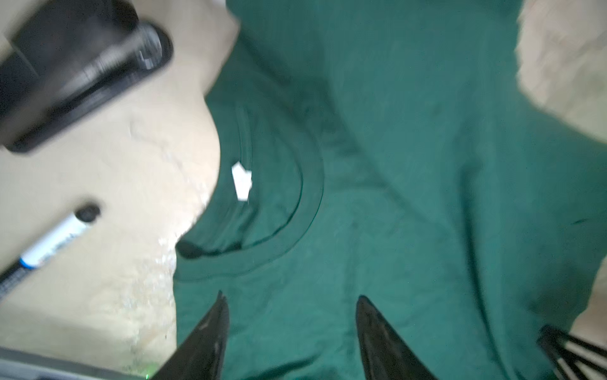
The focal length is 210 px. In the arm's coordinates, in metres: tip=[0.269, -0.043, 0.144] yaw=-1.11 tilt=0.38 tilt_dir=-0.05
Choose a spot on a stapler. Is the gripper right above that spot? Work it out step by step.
Stapler: pixel (85, 50)
Spot straight below the gripper: (266, 217)
Gap right in the picture: about -0.113 m
Gap up in the picture: about 0.121 m
Picture right, in the arm's axes = (cos(yaw), sin(yaw)) = (cos(-1.11), sin(-1.11)) = (0.445, -0.896)
Picture up, in the arm's axes = (-sin(yaw), cos(yaw)) = (0.896, 0.445)
Move = gap right * picture right + gap up * picture up = -0.113 * (0.445, -0.896) + 0.121 * (0.896, 0.445) = (0.058, 0.155) m
Target = tip + move = (0.269, -0.043) + (0.058, 0.155) = (0.327, 0.112) m
Length of the move = sqrt(0.058^2 + 0.155^2) = 0.165 m
Lined up (within 0.02 m)? 0.165 >= 0.02, so no
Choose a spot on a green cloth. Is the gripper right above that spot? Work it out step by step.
Green cloth: pixel (428, 197)
Spot straight below the gripper: (266, 217)
Gap right in the picture: about 0.192 m
Gap up in the picture: about 0.015 m
Picture right, in the arm's axes = (cos(yaw), sin(yaw)) = (cos(-1.11), sin(-1.11)) = (0.445, -0.896)
Picture up, in the arm's axes = (-sin(yaw), cos(yaw)) = (0.896, 0.445)
Move = gap right * picture right + gap up * picture up = 0.192 * (0.445, -0.896) + 0.015 * (0.896, 0.445) = (0.099, -0.165) m
Target = tip + move = (0.269, -0.043) + (0.099, -0.165) = (0.368, -0.208) m
Length of the move = sqrt(0.099^2 + (-0.165)^2) = 0.192 m
Lined up (within 0.02 m)? 0.192 >= 0.02, so no
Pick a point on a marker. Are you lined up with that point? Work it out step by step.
Marker: pixel (76, 223)
Spot straight below the gripper: (266, 217)
Gap right in the picture: about -0.161 m
Gap up in the picture: about 0.007 m, ignoring height (the point only appears below the landing spot because of the viewpoint)
Picture right, in the arm's axes = (cos(yaw), sin(yaw)) = (cos(-1.11), sin(-1.11)) = (0.445, -0.896)
Picture up, in the arm's axes = (-sin(yaw), cos(yaw)) = (0.896, 0.445)
Move = gap right * picture right + gap up * picture up = -0.161 * (0.445, -0.896) + 0.007 * (0.896, 0.445) = (-0.065, 0.147) m
Target = tip + move = (0.269, -0.043) + (-0.065, 0.147) = (0.204, 0.104) m
Length of the move = sqrt((-0.065)^2 + 0.147^2) = 0.161 m
Lined up (within 0.02 m)? 0.161 >= 0.02, so no
